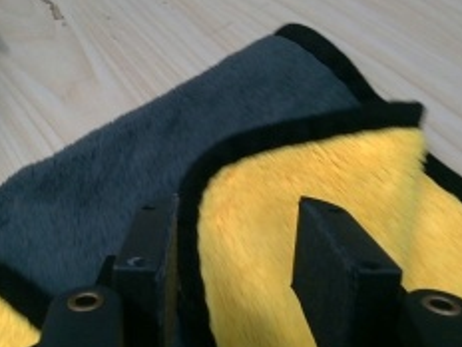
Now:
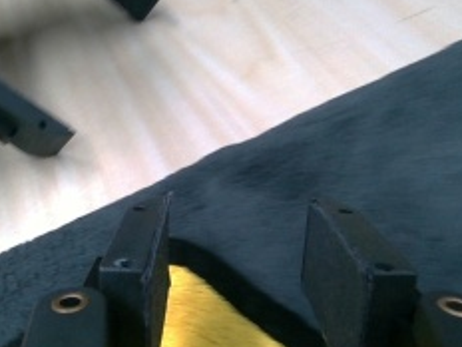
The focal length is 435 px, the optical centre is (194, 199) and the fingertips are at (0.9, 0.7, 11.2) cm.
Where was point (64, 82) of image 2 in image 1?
out of view
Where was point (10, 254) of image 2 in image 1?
out of view
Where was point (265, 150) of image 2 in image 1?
[56, 166]
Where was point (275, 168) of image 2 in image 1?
[64, 181]
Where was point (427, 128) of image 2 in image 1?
[197, 133]
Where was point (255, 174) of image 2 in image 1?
[49, 188]
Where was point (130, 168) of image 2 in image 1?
out of view
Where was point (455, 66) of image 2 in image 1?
[225, 76]
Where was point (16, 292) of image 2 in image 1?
out of view
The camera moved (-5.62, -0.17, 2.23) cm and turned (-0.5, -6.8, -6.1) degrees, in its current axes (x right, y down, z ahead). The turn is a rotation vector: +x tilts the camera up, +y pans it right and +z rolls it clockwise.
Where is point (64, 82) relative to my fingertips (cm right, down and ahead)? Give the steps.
In image 1: out of view, so can't triangulate
Depth: about 21.1 cm
Right of the camera = (x - centre x) * depth / focal length = (64 - 194) * 21.1 / 435 = -6.3 cm
Down from the camera = (y - centre y) * depth / focal length = (82 - 199) * 21.1 / 435 = -5.7 cm
Offset = (right, down, depth) - fingertips = (-6.3, -5.7, 21.1) - (0.9, 0.7, 11.2) = (-7.2, -6.4, 9.9) cm
If I closed now, would that point be between the fingertips? no
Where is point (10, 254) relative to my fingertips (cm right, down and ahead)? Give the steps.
In image 1: out of view, so can't triangulate
Depth: about 14.3 cm
Right of the camera = (x - centre x) * depth / focal length = (10 - 194) * 14.3 / 435 = -6.0 cm
Down from the camera = (y - centre y) * depth / focal length = (254 - 199) * 14.3 / 435 = 1.8 cm
Offset = (right, down, depth) - fingertips = (-6.0, 1.8, 14.3) - (0.9, 0.7, 11.2) = (-6.9, 1.1, 3.1) cm
If I closed now, would that point be between the fingertips? no
